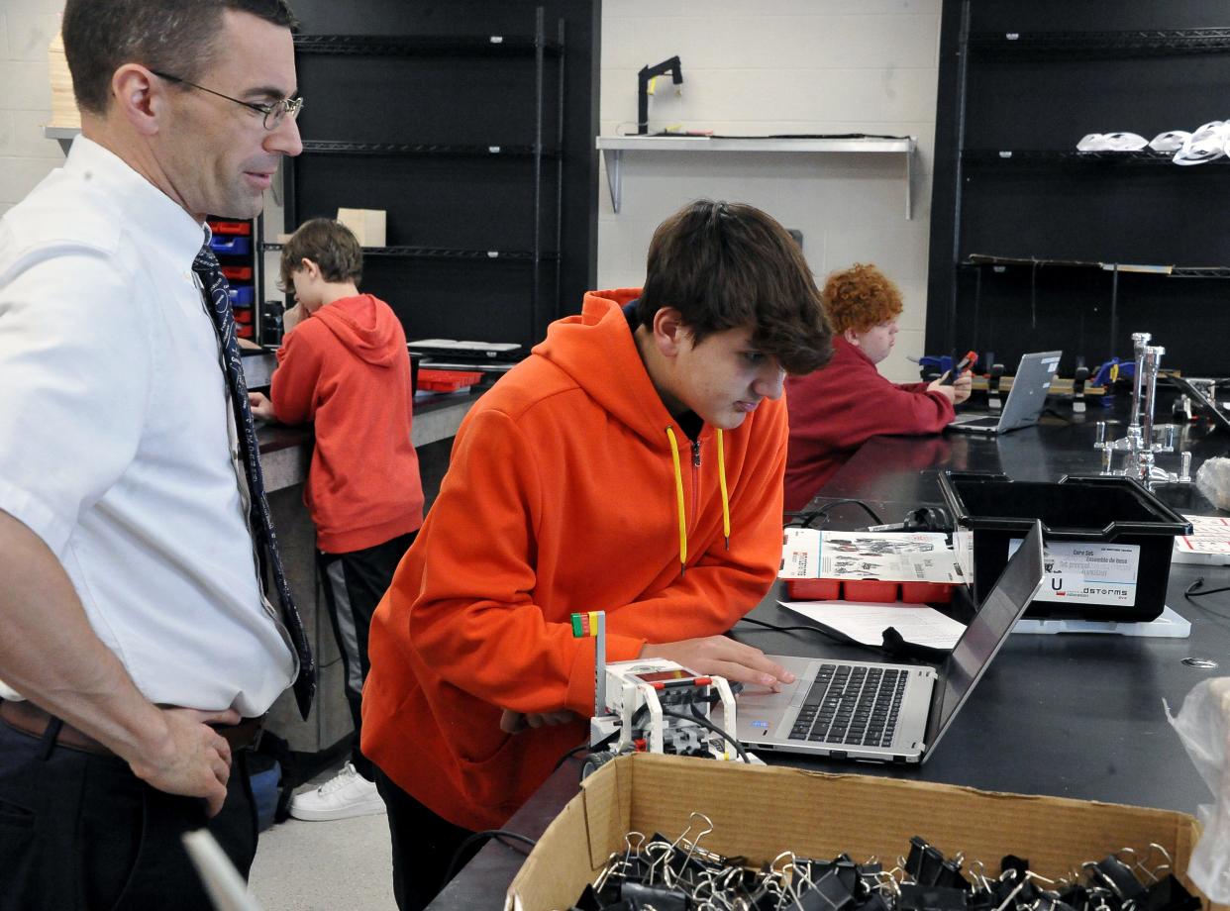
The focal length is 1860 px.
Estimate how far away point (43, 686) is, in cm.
194.7
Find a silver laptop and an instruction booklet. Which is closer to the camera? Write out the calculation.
Silver laptop: at (888, 688), depth ≈ 222.4 cm
Instruction booklet: at (868, 556), depth ≈ 264.7 cm
Comparison: 222.4 < 264.7
Answer: silver laptop
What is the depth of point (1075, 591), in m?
2.457
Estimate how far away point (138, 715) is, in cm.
199.5
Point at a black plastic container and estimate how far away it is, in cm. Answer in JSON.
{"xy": [1076, 525], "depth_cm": 262.4}
